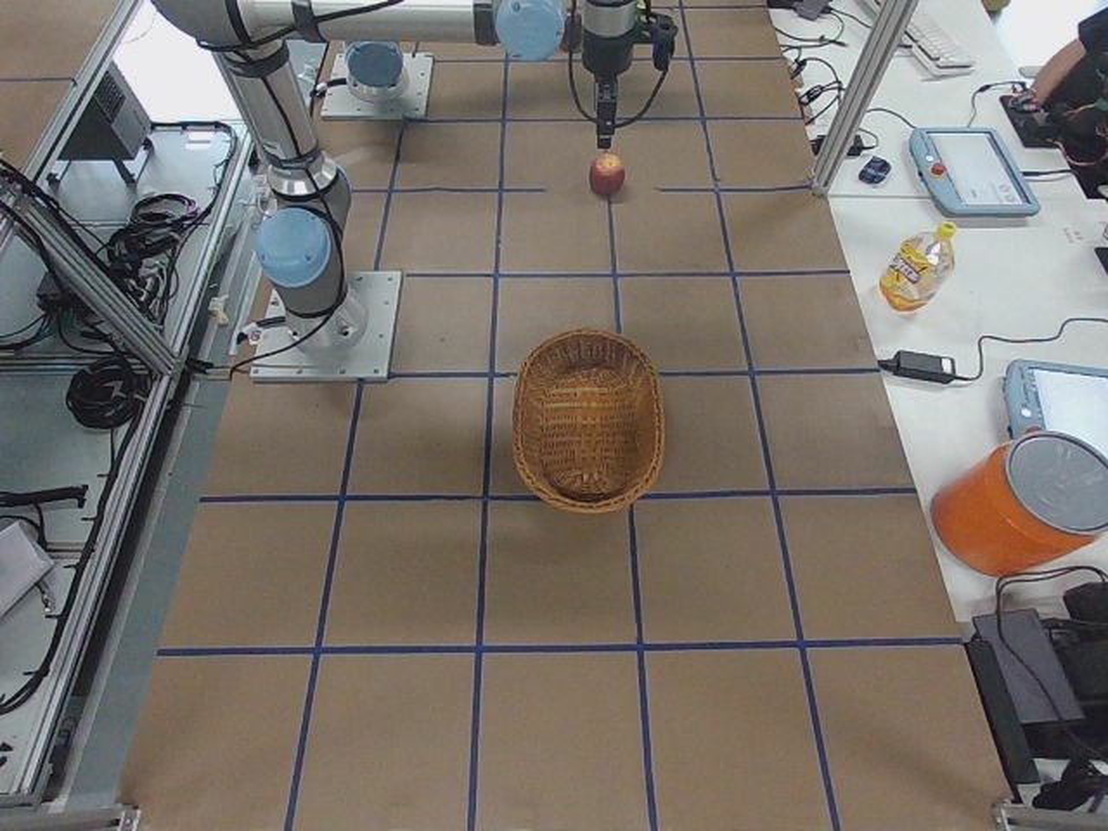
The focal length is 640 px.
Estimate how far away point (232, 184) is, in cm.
238.8
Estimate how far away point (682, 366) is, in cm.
119.2
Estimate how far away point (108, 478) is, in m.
1.78
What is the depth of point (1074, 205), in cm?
149.9
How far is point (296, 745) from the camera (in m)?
0.89
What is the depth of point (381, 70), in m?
1.36
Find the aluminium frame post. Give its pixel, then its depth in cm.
(876, 63), 113.8 cm
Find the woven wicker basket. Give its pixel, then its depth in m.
(589, 426), 1.106 m
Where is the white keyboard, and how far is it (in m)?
(940, 61), 1.717 m
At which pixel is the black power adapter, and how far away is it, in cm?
(932, 367), 125.4 cm
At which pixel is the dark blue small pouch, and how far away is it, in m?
(873, 173), 1.520 m
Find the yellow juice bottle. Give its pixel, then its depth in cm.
(923, 262), 124.9 cm
